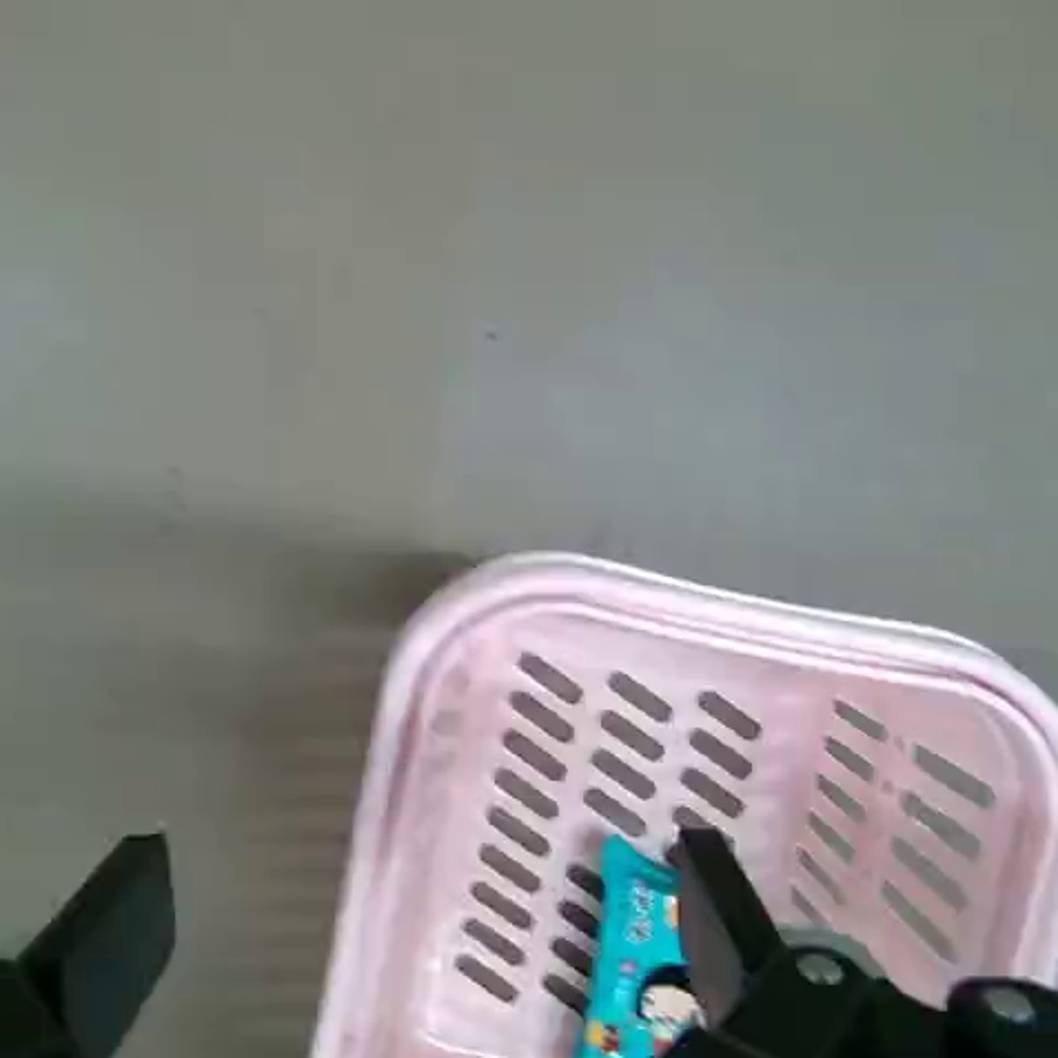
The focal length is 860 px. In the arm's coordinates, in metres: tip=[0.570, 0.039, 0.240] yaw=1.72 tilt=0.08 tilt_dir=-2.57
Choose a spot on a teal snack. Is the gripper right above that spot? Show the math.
Teal snack: at (637, 965)
Spot straight below the gripper: (479, 633)
Offset right in the image ≈ 0.068 m
Offset up in the image ≈ -0.135 m
Image right, in the arm's axes = (cos(yaw), sin(yaw)) = (cos(1.72), sin(1.72)) = (-0.149, 0.989)
Image up, in the arm's axes = (-sin(yaw), cos(yaw)) = (-0.989, -0.149)
Move = offset right × image right + offset up × image up = 0.068 × (-0.149, 0.989) + (-0.135) × (-0.989, -0.149) = (0.123, 0.087) m
New position = tip + move = (0.570, 0.039) + (0.123, 0.087) = (0.693, 0.126) m
Distance to move = √(0.123² + 0.087²) = 0.151 m
Lined up (within 0.02 m)? 0.151 ≥ 0.02, so no
